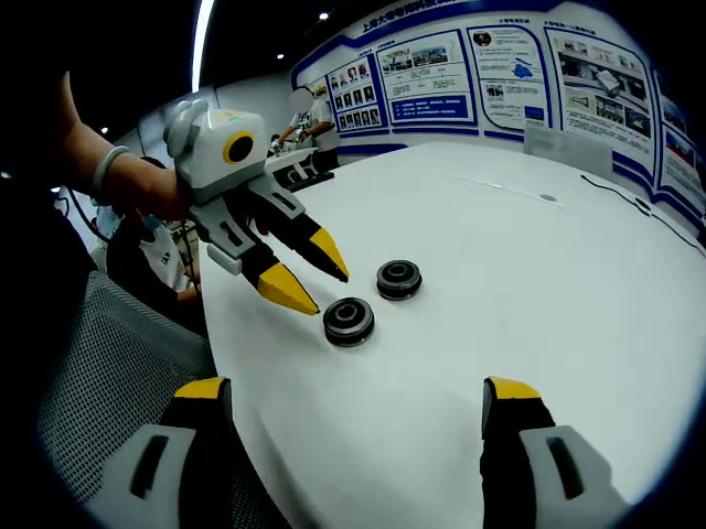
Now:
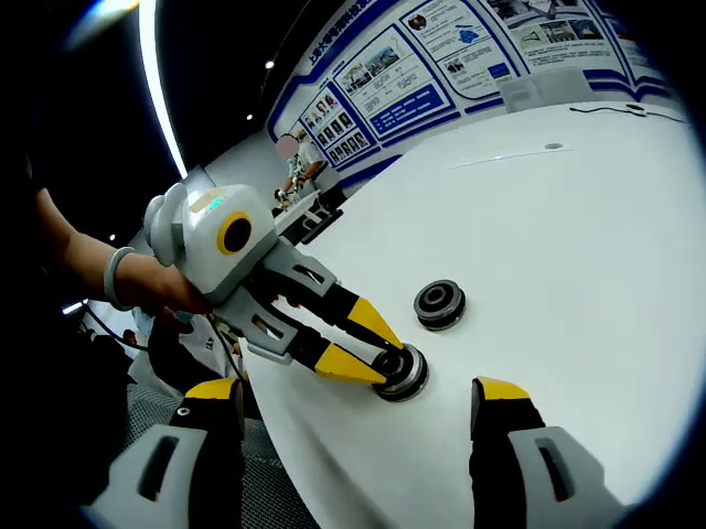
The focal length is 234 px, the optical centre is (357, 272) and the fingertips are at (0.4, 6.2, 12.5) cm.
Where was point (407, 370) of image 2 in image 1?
[357, 321]
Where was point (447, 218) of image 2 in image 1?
[428, 215]
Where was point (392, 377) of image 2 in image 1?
[341, 322]
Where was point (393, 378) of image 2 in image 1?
[342, 323]
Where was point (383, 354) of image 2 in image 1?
[340, 302]
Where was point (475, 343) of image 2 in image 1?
[424, 319]
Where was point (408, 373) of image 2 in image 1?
[357, 324]
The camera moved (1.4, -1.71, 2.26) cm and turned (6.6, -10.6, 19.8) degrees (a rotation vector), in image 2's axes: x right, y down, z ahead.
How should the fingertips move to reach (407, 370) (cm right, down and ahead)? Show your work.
Same point in image 1: (357, 321)
Lens distortion: too large to triangulate
Depth by eye: about 14.6 cm
Right of the camera: about 3.4 cm
Down from the camera: about 6.7 cm
From the fingertips = (right, down, depth) - fingertips = (3.4, 6.7, 14.6) - (0.4, 6.2, 12.5) = (3.0, 0.5, 2.1) cm
Between the fingers? no
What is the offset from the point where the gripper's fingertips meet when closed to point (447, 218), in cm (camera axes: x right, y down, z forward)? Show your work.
Same point in image 1: (428, 215)
Lens distortion: small
Without the rotation = (428, 215) rotated by (-6.6, 10.6, -19.8) degrees = (454, 211)
Parallax in x = 454 - 447 = 7 px, too small to triangulate
Depth by eye: about 31.0 cm
Right of the camera: about 12.8 cm
Down from the camera: about -7.7 cm
From the fingertips = (right, down, depth) - fingertips = (12.8, -7.7, 31.0) - (0.4, 6.2, 12.5) = (12.4, -13.9, 18.5) cm
Between the fingers? no
